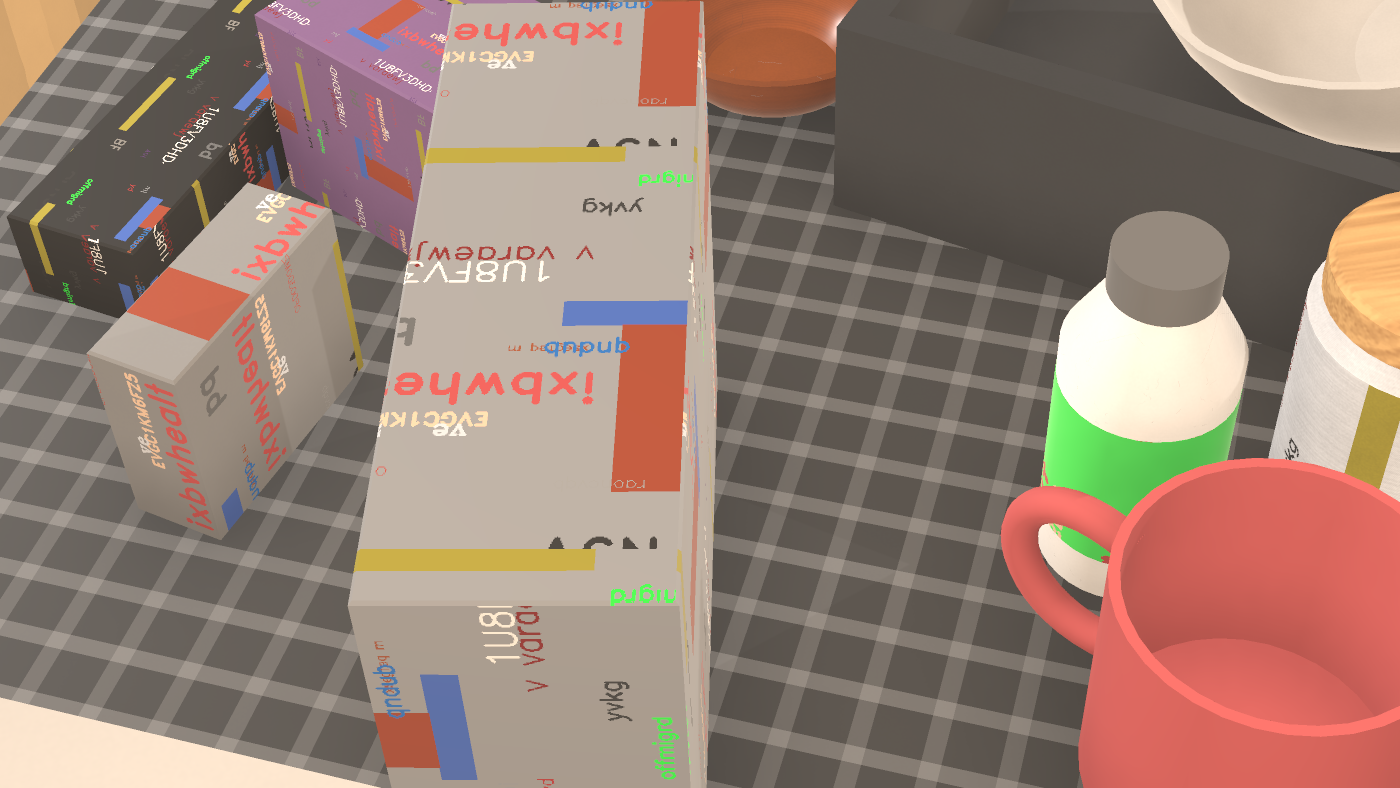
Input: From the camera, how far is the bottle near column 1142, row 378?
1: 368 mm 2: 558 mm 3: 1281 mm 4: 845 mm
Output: 2: 558 mm
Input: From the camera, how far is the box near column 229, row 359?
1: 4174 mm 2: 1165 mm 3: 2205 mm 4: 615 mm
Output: 4: 615 mm
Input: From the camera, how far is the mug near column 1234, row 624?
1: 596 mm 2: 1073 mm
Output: 1: 596 mm
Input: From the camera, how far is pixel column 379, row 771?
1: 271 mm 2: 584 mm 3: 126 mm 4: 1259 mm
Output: 2: 584 mm
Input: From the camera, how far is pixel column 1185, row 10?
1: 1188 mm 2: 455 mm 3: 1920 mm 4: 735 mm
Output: 4: 735 mm
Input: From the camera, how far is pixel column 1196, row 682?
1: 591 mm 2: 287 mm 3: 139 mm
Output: 1: 591 mm
